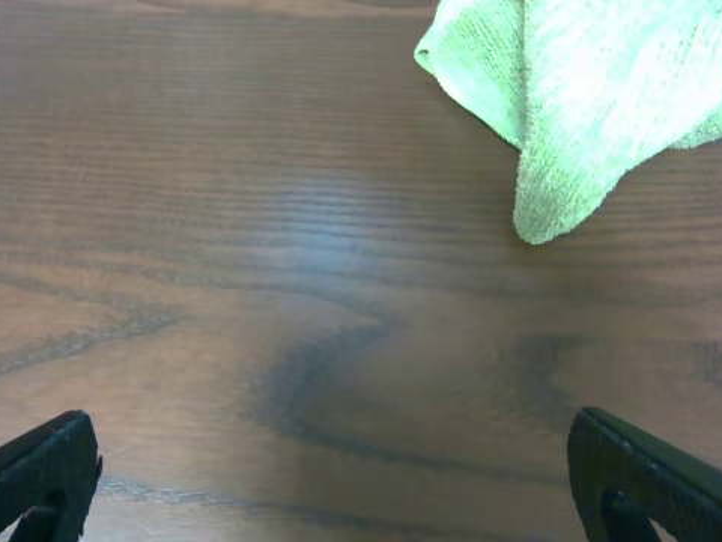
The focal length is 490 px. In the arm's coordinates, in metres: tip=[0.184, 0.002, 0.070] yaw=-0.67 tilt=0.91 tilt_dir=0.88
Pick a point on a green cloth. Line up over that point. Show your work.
Green cloth: pixel (605, 82)
Going straight down, the gripper lands at: (319, 481)
Offset right in the image ≈ 0.108 m
Offset up in the image ≈ 0.137 m
Image right, in the arm's axes = (cos(yaw), sin(yaw)) = (cos(-0.67), sin(-0.67)) = (0.784, -0.621)
Image up, in the arm's axes = (-sin(yaw), cos(yaw)) = (0.621, 0.784)
Move = offset right × image right + offset up × image up = 0.108 × (0.784, -0.621) + 0.137 × (0.621, 0.784) = (0.170, 0.040) m
New position = tip + move = (0.184, 0.002) + (0.170, 0.040) = (0.354, 0.042) m
Length of the move = √(0.170² + 0.040²) = 0.175 m
Lined up before moving (within 0.02 m)? 0.175 ≥ 0.02, so no
